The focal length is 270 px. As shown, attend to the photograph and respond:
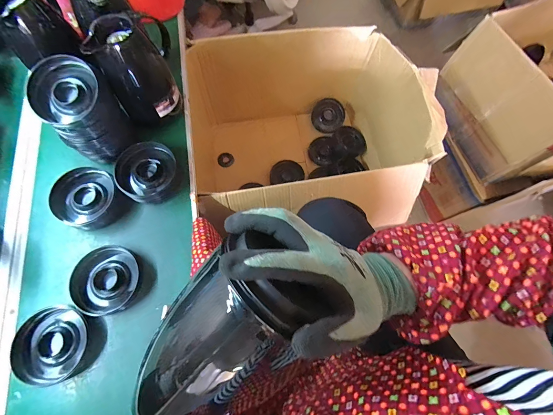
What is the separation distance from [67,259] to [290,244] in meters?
0.52

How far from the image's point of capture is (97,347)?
486 millimetres

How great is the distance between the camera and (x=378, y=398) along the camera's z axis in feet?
0.83

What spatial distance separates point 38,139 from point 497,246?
84.0cm

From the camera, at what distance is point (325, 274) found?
20.6 centimetres

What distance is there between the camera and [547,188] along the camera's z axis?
1063 mm

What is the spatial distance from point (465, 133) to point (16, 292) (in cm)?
140.3

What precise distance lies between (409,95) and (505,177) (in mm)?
534

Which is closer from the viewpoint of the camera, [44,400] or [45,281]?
[44,400]

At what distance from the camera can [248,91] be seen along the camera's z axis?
1.01 meters

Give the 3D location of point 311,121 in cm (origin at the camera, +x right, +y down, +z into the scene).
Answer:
(13.8, -34.3, 108.4)

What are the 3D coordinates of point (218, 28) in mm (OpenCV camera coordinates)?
(-343, -1051, 1596)

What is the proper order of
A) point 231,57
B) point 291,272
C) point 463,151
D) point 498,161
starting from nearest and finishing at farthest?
1. point 291,272
2. point 231,57
3. point 498,161
4. point 463,151

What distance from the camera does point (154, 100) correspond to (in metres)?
0.58

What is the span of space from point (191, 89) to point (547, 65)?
57.98 inches

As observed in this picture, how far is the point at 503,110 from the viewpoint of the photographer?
2.920 ft

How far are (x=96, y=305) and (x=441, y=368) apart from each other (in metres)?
0.55

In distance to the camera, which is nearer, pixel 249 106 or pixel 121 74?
pixel 121 74

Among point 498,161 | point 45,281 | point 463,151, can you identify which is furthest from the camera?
point 463,151

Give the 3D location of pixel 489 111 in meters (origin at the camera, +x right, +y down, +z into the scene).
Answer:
(0.729, -0.327, 0.930)

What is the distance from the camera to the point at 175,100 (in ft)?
2.00

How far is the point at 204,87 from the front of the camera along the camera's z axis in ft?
3.05
